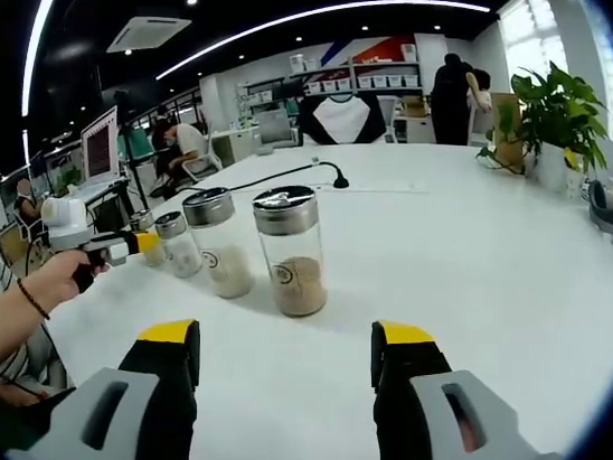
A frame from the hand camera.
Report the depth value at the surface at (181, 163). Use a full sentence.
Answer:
The surface at (181, 163) sits 199.7cm from the camera.
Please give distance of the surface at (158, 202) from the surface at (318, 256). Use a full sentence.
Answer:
The straight-line distance between the surface at (158, 202) and the surface at (318, 256) is 236.2cm.
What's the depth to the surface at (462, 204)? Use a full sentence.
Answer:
The estimated depth of the surface at (462, 204) from the camera is 39.1cm.
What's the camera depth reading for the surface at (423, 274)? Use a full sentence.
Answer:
Measured from the camera, the surface at (423, 274) is 25.5cm away.
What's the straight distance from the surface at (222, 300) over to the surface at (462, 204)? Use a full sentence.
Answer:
The direct distance between the surface at (222, 300) and the surface at (462, 204) works out to 44.9cm.
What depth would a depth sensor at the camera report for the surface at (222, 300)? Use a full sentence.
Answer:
The scene depth at the surface at (222, 300) is 26.1cm.
